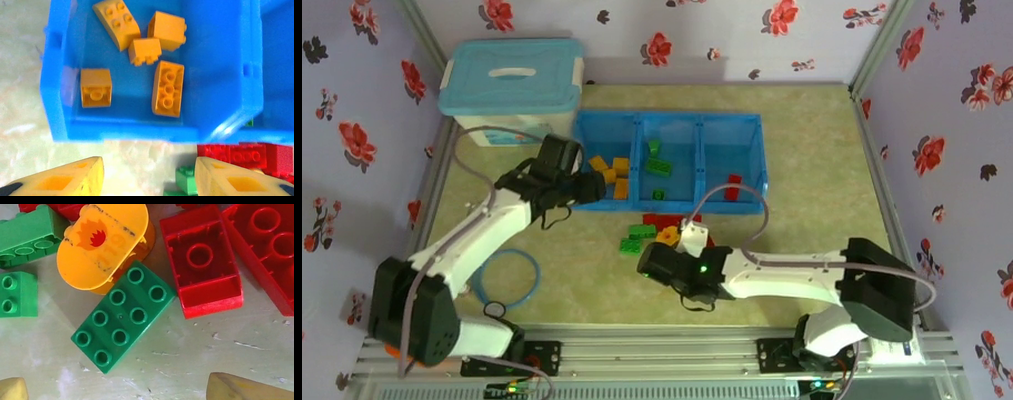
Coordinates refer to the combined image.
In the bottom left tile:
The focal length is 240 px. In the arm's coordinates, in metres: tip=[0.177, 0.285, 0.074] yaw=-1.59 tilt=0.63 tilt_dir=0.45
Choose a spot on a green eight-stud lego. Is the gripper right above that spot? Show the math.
Green eight-stud lego: at (123, 316)
Going straight down, the gripper lands at: (148, 361)
Offset right in the picture ≈ -0.010 m
Offset up in the picture ≈ 0.029 m
Picture right, in the arm's axes = (cos(yaw), sin(yaw)) = (cos(-1.59), sin(-1.59)) = (-0.019, -1.000)
Picture up, in the arm's axes = (-sin(yaw), cos(yaw)) = (1.000, -0.019)
Move = offset right · picture right + offset up · picture up = -0.010 · (-0.019, -1.000) + 0.029 · (1.000, -0.019) = (0.029, 0.009) m
New position = tip + move = (0.177, 0.285) + (0.029, 0.009) = (0.206, 0.294) m
Distance to move = √(0.029² + 0.009²) = 0.030 m
Lined up (within 0.02 m)? 0.030 ≥ 0.02, so no
